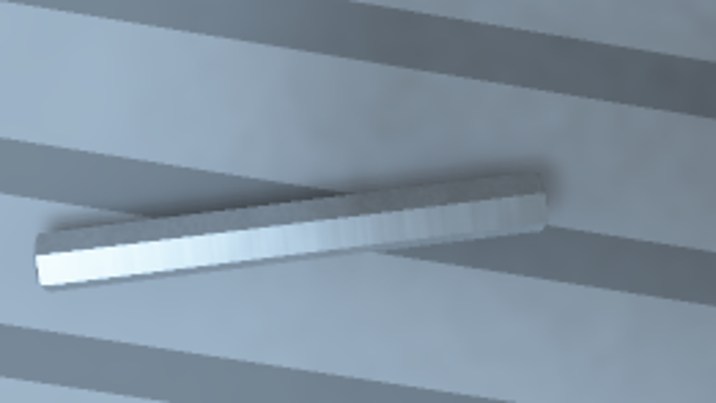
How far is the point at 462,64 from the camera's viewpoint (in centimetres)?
22.4

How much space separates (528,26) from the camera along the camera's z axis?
22.3 cm

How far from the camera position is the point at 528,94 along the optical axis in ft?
0.740

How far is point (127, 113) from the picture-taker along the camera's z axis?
22.5cm

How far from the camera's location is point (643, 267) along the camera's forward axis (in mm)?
233
